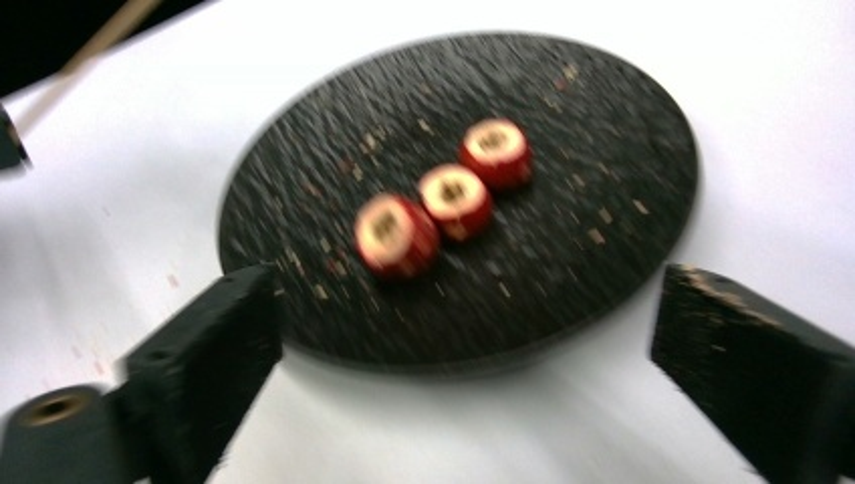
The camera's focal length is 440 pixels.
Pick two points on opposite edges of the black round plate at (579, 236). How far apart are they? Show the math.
Actual size ≈ 17.9 cm
Edge pixels: (278, 264), (687, 121)
Apparent size = sqrt((687 - 278)^2 + (264 - 121)^2) = 433 px
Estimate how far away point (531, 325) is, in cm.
14.2
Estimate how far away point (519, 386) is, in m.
0.151
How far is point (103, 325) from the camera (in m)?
0.209
